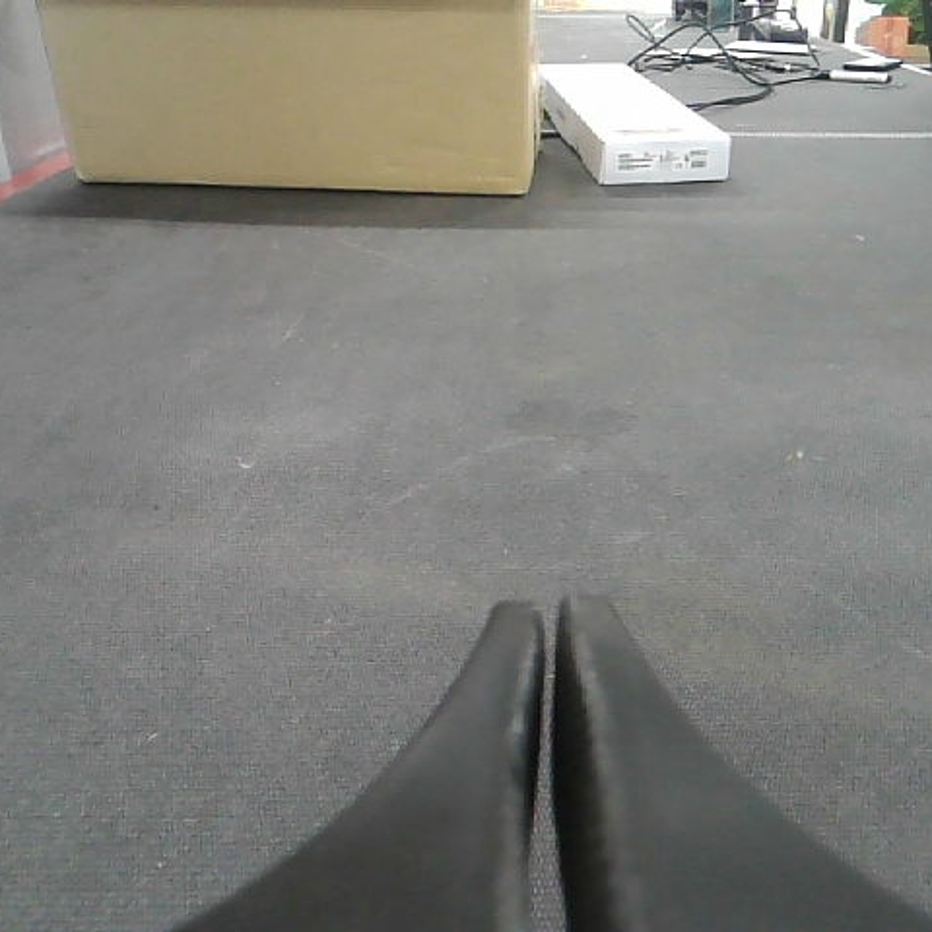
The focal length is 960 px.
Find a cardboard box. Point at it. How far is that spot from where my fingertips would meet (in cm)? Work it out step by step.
Where the fingertips would meet: pixel (554, 663), depth: about 12.0 cm
Cardboard box: pixel (389, 96), depth: about 92.4 cm
Forward = object depth - fingertip depth = 92.4 - 12.0 = 80.4 cm
Right of the fingertips: about -15.6 cm
Down from the fingertips: about -34.4 cm
Straight-line distance = sqrt(forward^2 + right^2 + down^2) = sqrt(80.4^2 + (-15.6)^2 + (-34.4)^2) = 88.8 cm
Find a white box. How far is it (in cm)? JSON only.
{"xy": [678, 140], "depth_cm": 101.1}
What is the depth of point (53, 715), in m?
0.328
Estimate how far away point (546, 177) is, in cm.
104.3
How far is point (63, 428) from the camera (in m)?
0.515
